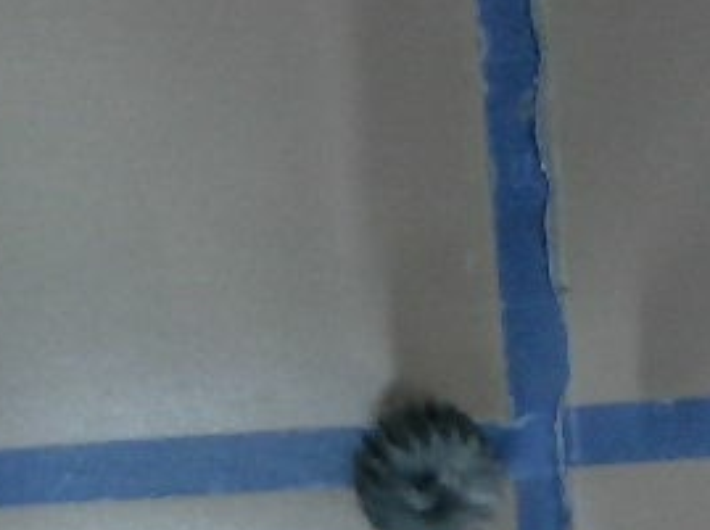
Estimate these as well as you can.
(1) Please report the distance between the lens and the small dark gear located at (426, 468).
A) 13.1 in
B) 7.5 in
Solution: B
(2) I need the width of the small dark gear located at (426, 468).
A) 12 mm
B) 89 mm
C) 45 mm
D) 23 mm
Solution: D
